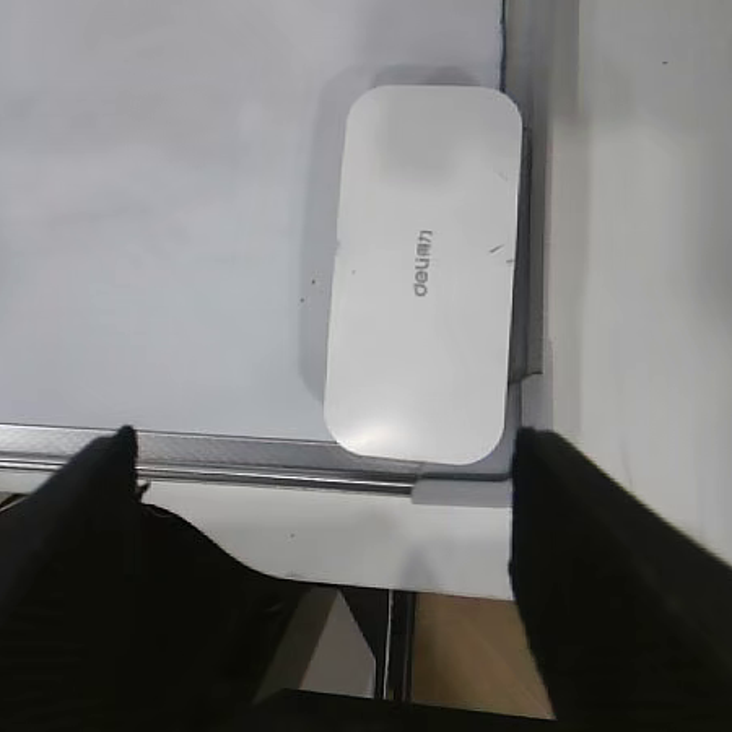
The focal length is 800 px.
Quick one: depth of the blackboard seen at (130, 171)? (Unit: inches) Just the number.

12.5

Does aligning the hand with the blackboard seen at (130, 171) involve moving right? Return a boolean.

false

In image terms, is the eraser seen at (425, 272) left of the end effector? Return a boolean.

false

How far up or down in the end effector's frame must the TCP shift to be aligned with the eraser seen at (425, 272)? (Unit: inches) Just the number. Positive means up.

-0.9

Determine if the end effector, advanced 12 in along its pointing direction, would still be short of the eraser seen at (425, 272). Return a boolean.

false

